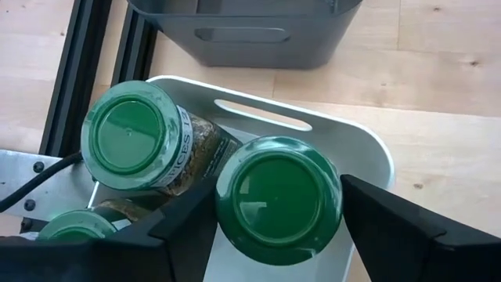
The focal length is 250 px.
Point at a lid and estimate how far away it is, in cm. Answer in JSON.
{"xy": [131, 128], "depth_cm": 10.0}
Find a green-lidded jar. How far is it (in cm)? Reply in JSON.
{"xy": [279, 197], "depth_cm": 8.4}
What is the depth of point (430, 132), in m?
0.184
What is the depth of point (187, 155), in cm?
10.4
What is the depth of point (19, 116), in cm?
24.5
